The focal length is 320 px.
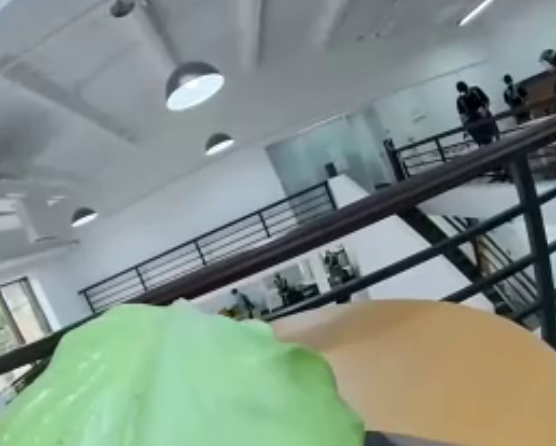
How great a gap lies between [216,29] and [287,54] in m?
2.19

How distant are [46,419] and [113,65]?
196.53 inches

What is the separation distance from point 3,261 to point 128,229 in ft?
9.20

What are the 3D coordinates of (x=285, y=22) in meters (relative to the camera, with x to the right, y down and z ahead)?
(0.273, -3.499, 5.506)

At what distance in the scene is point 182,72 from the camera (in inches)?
100.63

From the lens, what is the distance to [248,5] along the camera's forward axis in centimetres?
454.2

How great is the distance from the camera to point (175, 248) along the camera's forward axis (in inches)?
264.05

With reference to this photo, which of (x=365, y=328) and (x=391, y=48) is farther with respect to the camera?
(x=391, y=48)

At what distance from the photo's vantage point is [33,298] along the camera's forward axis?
5186 mm

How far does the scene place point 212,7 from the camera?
4.23 meters

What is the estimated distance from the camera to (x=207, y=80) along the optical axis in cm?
263.6

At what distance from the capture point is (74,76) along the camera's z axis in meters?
3.63

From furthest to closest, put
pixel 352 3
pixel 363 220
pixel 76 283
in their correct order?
pixel 76 283 → pixel 352 3 → pixel 363 220

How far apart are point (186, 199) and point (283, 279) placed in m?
2.67

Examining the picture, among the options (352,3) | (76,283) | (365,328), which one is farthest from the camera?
(76,283)

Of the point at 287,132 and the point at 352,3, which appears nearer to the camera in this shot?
the point at 352,3

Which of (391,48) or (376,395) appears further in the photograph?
(391,48)

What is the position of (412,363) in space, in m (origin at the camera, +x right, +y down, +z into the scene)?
(0.252, 0.241, 0.560)

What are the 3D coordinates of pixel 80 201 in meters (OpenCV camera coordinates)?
(-4.127, -0.577, 6.095)

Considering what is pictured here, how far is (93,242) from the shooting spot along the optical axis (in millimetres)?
6604

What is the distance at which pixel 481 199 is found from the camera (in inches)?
180.50

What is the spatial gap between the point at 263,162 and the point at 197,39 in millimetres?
2879

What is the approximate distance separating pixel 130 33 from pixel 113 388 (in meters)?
4.63
